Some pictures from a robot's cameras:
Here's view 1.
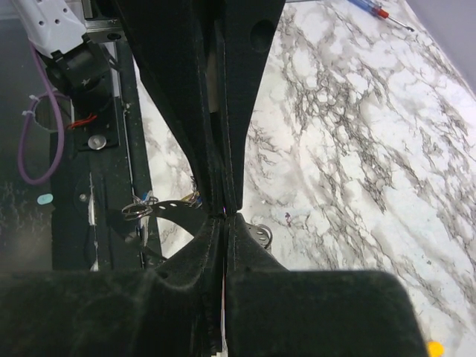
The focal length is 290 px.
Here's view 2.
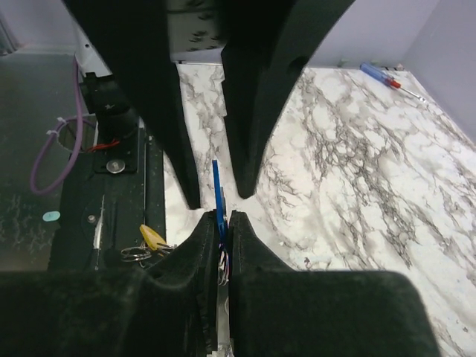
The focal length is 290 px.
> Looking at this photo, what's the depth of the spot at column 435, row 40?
around 0.769 metres
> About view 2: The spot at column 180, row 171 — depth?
around 0.125 metres
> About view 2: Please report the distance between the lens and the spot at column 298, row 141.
around 0.601 metres
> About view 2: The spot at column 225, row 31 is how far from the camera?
around 0.125 metres
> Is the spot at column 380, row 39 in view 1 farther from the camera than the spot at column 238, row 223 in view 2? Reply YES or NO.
YES
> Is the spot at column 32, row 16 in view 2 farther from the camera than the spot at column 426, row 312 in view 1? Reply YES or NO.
YES
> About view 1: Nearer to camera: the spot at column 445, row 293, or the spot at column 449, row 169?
the spot at column 445, row 293
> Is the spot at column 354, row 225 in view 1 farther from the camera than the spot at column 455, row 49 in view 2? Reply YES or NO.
NO
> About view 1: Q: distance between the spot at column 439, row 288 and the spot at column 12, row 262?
around 0.651 metres
